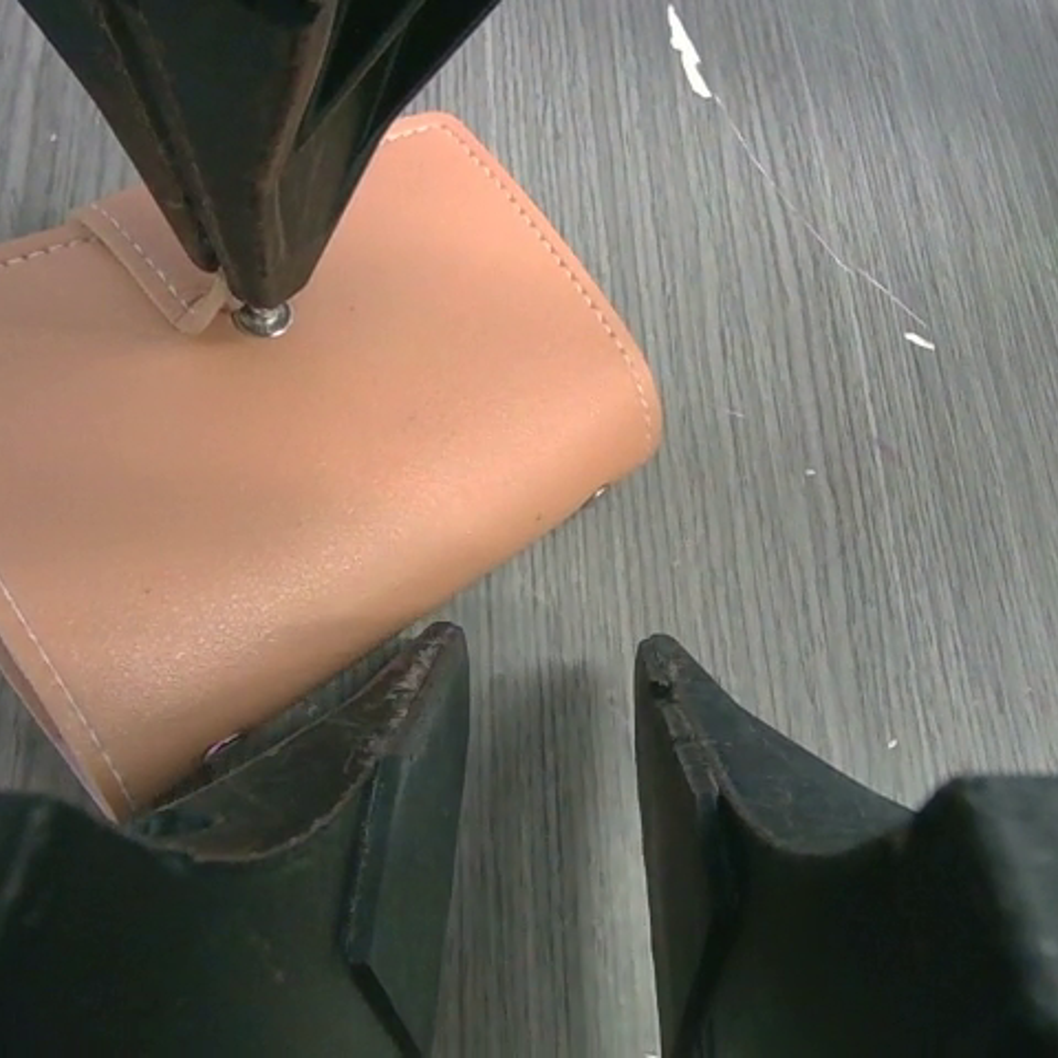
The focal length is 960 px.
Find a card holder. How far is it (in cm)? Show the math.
Pixel: (190, 497)
Edge pixels: (104, 202), (401, 628)
Span in the image = √((401 - 104)² + (628 - 202)²) = 519 px
Physical span ≈ 7.5 cm
Depth = focal length × physical span / span in the image = 960 × 7.5 / 519 = 13.9 cm
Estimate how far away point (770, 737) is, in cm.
9.8
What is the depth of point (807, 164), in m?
0.235
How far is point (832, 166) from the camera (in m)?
0.238
